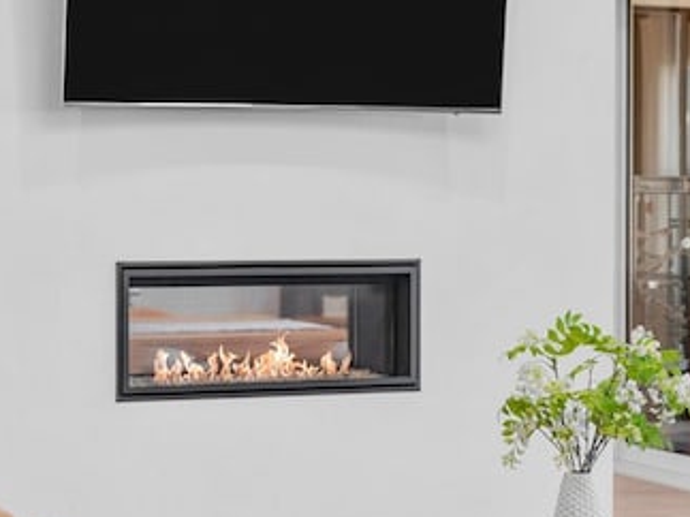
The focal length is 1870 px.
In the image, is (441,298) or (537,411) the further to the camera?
(441,298)

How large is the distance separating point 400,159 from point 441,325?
20.5 inches

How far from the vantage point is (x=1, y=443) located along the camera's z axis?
5123 mm

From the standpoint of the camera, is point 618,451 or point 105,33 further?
point 618,451

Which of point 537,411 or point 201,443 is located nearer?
point 537,411

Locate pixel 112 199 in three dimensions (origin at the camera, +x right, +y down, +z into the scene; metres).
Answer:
(-0.66, -0.17, 5.25)

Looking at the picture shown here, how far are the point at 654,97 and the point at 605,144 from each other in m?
2.62

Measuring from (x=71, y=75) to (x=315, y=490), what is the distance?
1412 mm

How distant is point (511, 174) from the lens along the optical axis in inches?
226

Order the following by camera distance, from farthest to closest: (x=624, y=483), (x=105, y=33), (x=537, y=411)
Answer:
(x=624, y=483), (x=105, y=33), (x=537, y=411)

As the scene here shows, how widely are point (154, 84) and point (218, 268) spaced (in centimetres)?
57

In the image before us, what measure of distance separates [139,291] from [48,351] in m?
0.33

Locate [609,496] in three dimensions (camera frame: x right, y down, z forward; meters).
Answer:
(0.81, 0.73, 5.73)

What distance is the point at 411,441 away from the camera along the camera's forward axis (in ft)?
18.4

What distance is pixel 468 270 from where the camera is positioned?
5689 millimetres

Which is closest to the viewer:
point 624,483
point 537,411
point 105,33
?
point 537,411

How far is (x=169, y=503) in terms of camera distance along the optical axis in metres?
5.33

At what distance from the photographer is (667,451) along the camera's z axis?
8.32 m

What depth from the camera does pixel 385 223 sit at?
5.57 metres

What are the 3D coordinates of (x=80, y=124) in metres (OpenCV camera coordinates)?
(-0.74, -0.37, 5.21)

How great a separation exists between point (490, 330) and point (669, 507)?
7.25ft

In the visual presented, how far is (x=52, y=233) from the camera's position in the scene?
17.0 ft

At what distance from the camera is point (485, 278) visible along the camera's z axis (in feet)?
18.7
